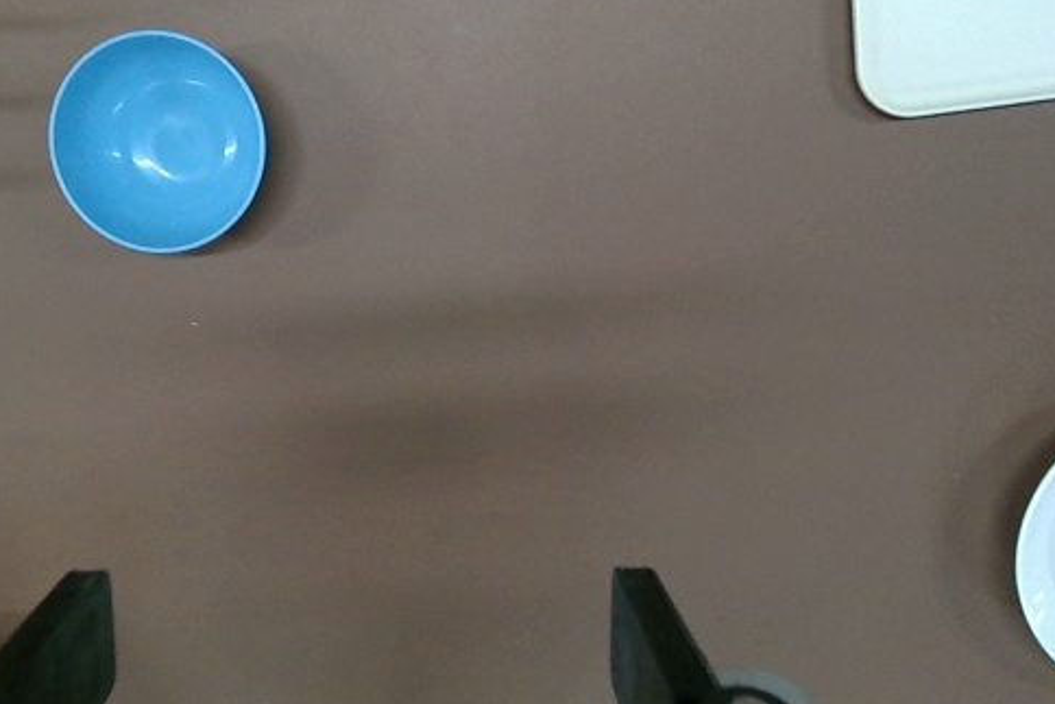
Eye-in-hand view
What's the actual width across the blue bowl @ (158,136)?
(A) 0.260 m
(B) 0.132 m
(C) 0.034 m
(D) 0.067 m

B

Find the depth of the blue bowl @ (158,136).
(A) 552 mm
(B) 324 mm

A

